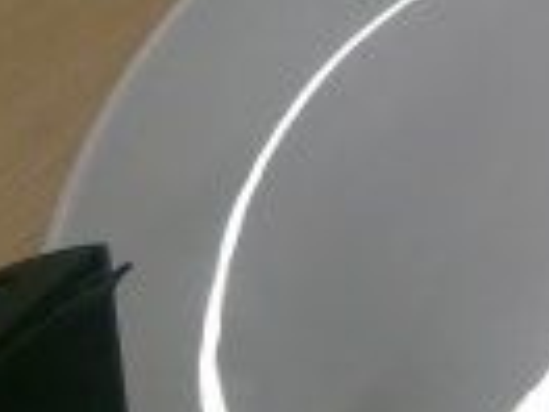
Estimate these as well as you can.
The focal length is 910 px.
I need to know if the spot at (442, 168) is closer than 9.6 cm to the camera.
No
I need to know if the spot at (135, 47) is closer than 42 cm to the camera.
Yes
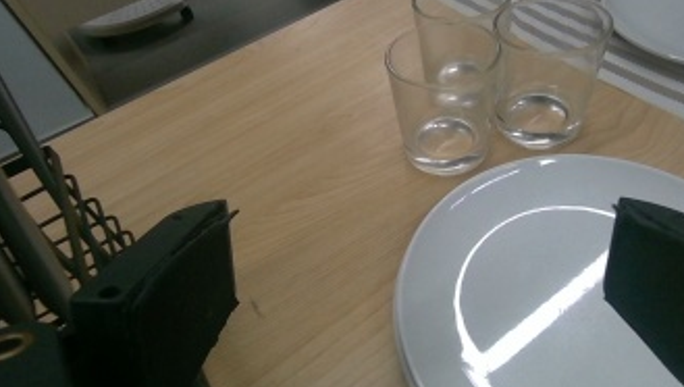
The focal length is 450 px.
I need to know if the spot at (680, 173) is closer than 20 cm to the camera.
No
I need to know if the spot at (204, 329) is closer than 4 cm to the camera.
No
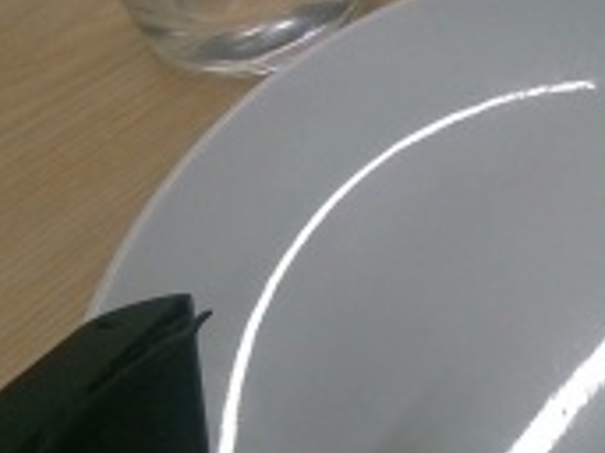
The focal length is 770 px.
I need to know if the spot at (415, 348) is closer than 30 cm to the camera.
Yes
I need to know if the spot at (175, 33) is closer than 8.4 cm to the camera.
No
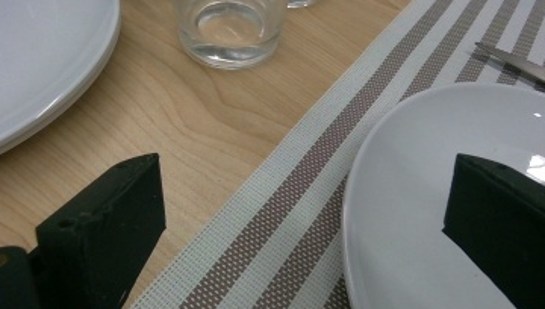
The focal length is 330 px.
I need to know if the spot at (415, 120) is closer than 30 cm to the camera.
Yes
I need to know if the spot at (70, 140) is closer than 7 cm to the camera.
No
